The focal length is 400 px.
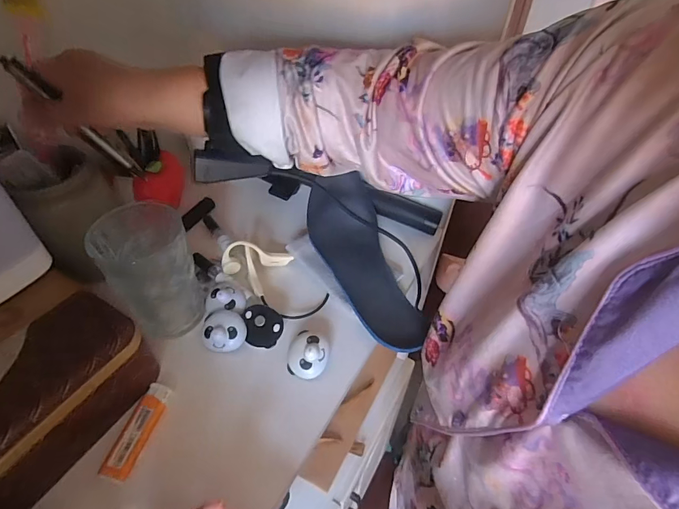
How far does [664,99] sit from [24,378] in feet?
1.433

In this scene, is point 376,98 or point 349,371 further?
point 349,371

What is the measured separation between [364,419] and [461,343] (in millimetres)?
468

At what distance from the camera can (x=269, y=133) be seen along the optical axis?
0.346 meters

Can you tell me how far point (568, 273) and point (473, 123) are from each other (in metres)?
0.118

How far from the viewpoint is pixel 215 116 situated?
34.0cm

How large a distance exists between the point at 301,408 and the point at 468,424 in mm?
154

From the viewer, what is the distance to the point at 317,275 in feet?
1.512

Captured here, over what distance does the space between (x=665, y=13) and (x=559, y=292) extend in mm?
145

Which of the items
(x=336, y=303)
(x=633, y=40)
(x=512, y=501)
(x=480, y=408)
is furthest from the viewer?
(x=336, y=303)

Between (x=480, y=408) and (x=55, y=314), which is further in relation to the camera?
(x=55, y=314)

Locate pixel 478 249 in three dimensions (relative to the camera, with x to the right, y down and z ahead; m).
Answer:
(0.105, -0.004, 0.300)

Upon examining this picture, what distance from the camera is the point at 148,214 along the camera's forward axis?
0.364 metres

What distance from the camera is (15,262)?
0.345 m

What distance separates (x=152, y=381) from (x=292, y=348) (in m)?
0.134

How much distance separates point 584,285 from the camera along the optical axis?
0.219 metres

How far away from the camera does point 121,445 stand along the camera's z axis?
33.0cm

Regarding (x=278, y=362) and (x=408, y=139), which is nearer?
(x=408, y=139)

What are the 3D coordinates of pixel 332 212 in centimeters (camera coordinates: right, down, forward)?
(-0.8, -5.2, 50.2)

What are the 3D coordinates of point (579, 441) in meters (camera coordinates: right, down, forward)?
(0.125, 0.098, 0.207)

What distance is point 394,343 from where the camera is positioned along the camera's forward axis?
0.392 m

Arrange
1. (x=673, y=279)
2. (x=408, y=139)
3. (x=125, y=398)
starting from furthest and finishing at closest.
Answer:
(x=125, y=398), (x=408, y=139), (x=673, y=279)

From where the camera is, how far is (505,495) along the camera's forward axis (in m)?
0.253
